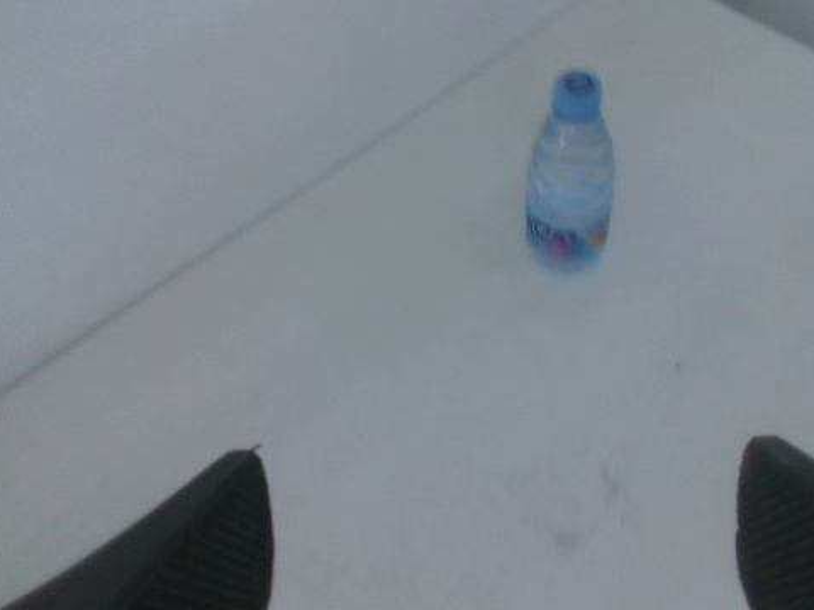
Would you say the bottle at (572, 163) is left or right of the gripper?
right

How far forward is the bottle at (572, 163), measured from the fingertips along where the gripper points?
41.9 cm

